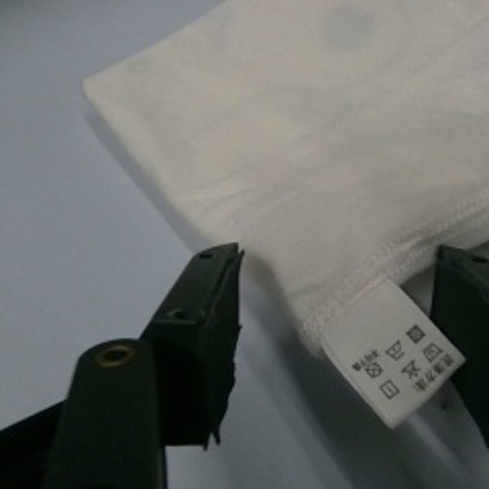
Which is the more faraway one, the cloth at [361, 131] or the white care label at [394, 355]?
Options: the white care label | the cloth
the cloth
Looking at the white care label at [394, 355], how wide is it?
1.9 cm
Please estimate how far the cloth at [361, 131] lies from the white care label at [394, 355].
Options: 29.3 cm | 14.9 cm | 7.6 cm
7.6 cm
